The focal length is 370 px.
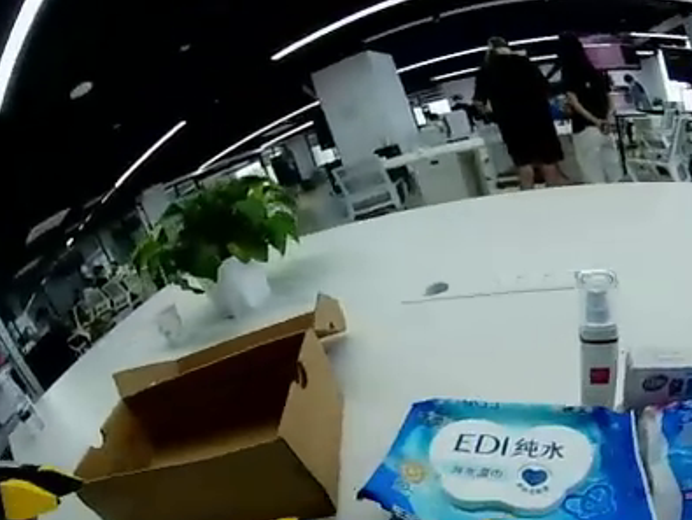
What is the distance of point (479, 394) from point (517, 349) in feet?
0.25

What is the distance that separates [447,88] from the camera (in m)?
5.65

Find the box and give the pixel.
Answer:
(230, 428)

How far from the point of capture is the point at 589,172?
2274mm

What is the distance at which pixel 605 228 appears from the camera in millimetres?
554

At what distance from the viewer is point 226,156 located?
5.61 m

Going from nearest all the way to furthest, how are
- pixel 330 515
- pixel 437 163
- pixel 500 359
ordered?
pixel 330 515 → pixel 500 359 → pixel 437 163

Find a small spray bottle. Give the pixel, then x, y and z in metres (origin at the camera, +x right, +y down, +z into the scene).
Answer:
[598, 340], at (0.164, 0.044, 0.197)

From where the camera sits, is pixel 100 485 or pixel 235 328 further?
pixel 235 328

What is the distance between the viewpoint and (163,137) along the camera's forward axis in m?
4.85

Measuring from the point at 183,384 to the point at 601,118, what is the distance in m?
2.82

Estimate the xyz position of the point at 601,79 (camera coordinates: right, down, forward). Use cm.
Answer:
(170.5, -144.0, 196.8)

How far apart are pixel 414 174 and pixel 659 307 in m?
3.22

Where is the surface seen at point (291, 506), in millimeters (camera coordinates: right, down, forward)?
(-47, 184, 234)

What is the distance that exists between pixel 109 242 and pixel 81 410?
5.33 m

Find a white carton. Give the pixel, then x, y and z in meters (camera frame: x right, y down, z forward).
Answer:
[691, 379], at (0.230, 0.063, 0.158)

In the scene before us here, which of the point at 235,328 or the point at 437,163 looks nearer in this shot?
the point at 235,328

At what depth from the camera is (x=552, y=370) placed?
29.4 cm

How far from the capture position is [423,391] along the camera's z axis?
341mm

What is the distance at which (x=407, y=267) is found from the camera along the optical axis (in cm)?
68.2
